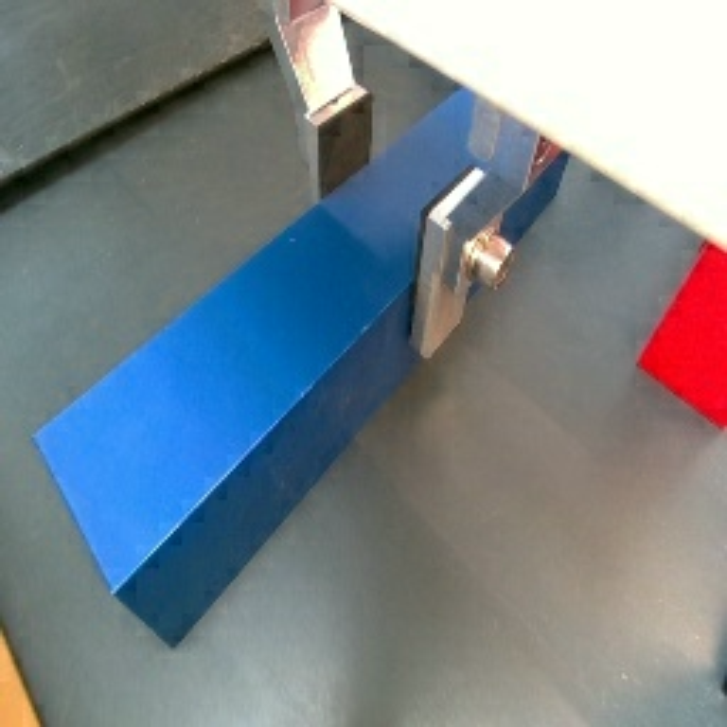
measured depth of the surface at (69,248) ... 18 cm.
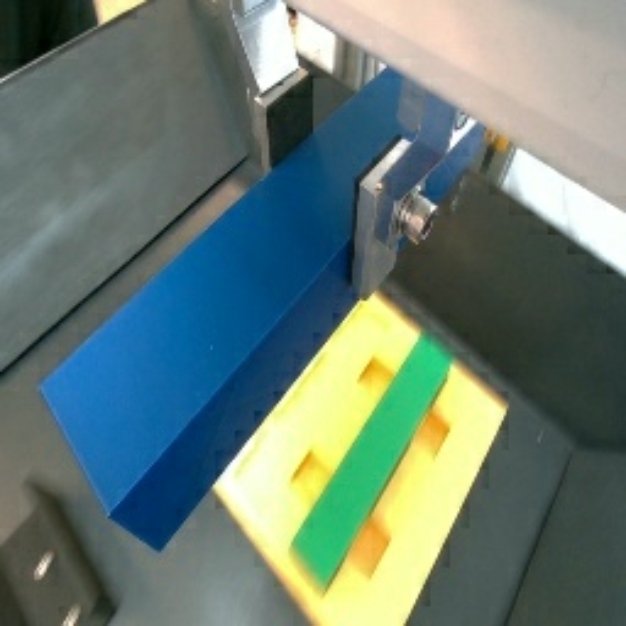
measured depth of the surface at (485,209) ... 37 cm.
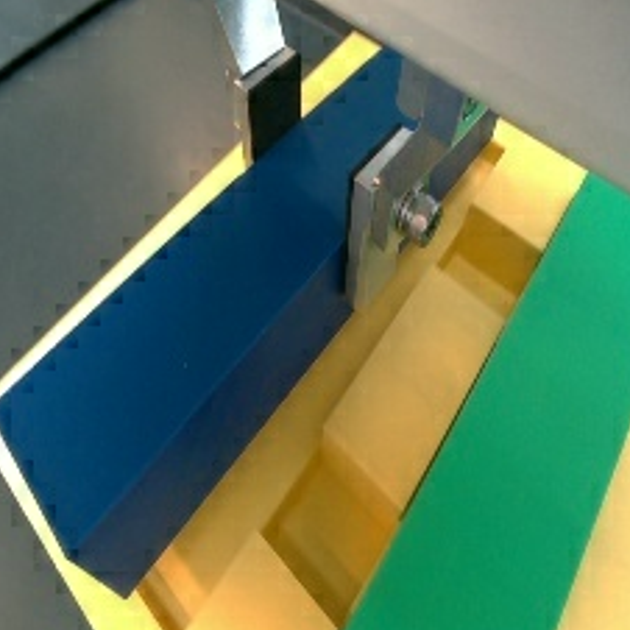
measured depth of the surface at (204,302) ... 13 cm.
